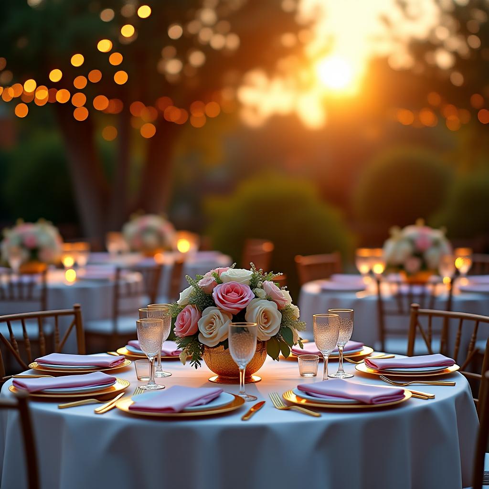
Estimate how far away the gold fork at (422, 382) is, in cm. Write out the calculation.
Opposite edges: (379, 378), (454, 385)
True size ~ 25.7 cm
Size in the image = sqrt((454 - 379)**2 + (385 - 378)**2) = 75 px
Focal length ~ 720 px
Depth = focal length * true size / size in the image = 720 * 25.7 / 75 = 246.7 cm
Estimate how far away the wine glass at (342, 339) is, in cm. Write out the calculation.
Opposite edges: (340, 308), (340, 378)
True size ~ 24.0 cm
Size in the image = 378 - 308 = 70 px
Depth = focal length * true size / size in the image = 720 * 24.0 / 70 = 246.9 cm
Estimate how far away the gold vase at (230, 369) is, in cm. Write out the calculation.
Opposite edges: (203, 360), (266, 353)
True size ~ 21.8 cm
Size in the image = sqrt((266 - 203)**2 + (360 - 353)**2) = 63 px
Depth = focal length * true size / size in the image = 720 * 21.8 / 63 = 249.1 cm
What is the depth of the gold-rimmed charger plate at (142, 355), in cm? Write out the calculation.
Opposite edges: (114, 352), (179, 357)
True size ~ 26.2 cm
Size in the image = sqrt((179 - 114)**2 + (357 - 352)**2) = 65 px
Depth = focal length * true size / size in the image = 720 * 26.2 / 65 = 290.2 cm
